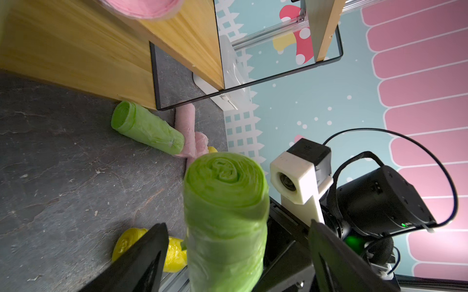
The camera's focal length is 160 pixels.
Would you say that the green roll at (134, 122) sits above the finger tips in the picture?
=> yes
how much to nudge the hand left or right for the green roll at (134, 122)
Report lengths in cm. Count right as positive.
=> -16.5
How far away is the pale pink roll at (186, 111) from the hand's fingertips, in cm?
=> 36.8
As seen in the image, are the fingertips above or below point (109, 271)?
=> above
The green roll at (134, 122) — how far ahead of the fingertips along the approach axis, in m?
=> 0.187
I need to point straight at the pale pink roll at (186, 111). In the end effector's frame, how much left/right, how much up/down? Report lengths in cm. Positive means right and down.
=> [-12.7, 3.5]
